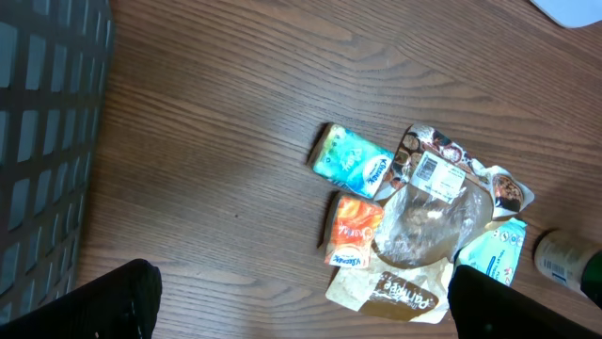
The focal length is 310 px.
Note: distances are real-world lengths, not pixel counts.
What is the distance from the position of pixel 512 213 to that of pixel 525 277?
152mm

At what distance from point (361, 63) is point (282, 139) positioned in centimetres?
11.5

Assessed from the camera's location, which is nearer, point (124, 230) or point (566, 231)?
point (124, 230)

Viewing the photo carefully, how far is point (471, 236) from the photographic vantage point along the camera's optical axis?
33.9cm

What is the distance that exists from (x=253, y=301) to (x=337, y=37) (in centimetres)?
30.2

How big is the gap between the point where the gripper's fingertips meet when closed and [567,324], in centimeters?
6.4

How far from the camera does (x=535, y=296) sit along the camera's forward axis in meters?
0.43

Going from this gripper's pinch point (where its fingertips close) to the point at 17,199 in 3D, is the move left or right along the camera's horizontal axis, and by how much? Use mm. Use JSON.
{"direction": "left", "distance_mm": 152}

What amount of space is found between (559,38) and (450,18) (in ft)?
0.48

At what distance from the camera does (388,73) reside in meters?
0.33

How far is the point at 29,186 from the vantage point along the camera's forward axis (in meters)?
0.17

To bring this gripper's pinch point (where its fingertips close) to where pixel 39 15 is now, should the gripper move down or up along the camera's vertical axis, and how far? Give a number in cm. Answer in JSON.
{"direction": "up", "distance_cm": 11.0}

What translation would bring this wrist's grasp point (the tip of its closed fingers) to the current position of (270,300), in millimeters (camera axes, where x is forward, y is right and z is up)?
(256, -36, -116)

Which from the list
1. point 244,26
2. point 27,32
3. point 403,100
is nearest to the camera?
point 27,32

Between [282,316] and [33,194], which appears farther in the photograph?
[282,316]

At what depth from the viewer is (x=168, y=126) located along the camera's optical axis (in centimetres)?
29.6

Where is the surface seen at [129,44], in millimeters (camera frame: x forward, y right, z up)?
(277, -158, 115)

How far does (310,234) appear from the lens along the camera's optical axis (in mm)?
345

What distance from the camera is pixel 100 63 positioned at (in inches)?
9.72

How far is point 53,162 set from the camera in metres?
0.20

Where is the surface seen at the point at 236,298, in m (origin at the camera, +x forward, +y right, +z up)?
(0.343, -0.075, -0.145)

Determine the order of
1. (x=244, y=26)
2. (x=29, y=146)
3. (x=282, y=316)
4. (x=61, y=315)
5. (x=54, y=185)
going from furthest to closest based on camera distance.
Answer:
(x=282, y=316)
(x=244, y=26)
(x=54, y=185)
(x=29, y=146)
(x=61, y=315)

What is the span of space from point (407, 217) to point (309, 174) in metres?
0.12

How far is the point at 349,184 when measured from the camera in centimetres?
31.5

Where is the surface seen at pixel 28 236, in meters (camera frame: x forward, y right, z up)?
(0.183, -0.166, -0.040)

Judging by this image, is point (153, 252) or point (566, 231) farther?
point (566, 231)

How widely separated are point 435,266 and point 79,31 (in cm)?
38.4
